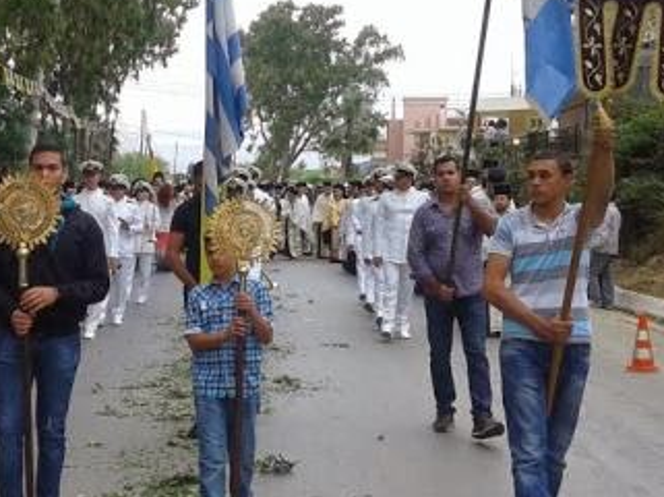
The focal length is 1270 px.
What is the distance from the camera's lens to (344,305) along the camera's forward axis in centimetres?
1893

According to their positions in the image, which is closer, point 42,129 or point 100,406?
point 100,406

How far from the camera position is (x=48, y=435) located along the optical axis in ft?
18.7

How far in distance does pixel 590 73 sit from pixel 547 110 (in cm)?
81

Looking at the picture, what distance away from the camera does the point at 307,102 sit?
2803 inches

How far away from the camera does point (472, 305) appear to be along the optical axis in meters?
8.93

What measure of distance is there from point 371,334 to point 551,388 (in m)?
9.28

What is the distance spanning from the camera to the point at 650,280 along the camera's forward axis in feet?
69.2

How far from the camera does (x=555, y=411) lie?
19.1ft

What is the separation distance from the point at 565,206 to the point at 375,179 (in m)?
13.0

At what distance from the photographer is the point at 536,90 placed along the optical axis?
7.13 meters

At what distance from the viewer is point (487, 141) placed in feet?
114

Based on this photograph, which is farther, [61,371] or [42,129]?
[42,129]

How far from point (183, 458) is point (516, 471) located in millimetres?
2814

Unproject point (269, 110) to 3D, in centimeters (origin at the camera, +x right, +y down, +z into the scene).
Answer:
(-353, -783, 7182)

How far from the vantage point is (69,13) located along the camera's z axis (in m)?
38.2

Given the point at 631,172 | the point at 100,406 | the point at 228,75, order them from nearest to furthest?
the point at 228,75 → the point at 100,406 → the point at 631,172

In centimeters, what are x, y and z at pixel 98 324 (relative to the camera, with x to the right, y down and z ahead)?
(-280, 91, 1503)

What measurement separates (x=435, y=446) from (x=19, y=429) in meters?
3.52

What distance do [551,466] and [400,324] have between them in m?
8.64

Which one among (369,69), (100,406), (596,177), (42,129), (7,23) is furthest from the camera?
(369,69)

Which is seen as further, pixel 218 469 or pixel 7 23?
pixel 7 23

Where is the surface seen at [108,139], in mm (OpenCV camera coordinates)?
(-10552, -5127, 59064)
